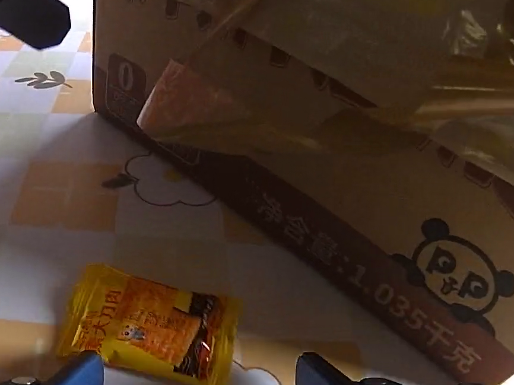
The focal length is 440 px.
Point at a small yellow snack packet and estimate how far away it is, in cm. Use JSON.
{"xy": [150, 325], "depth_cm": 17.3}
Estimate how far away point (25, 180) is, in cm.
23.7
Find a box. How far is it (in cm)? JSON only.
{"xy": [378, 67], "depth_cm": 13.3}
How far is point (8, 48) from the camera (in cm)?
35.7
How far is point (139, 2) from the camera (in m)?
0.21
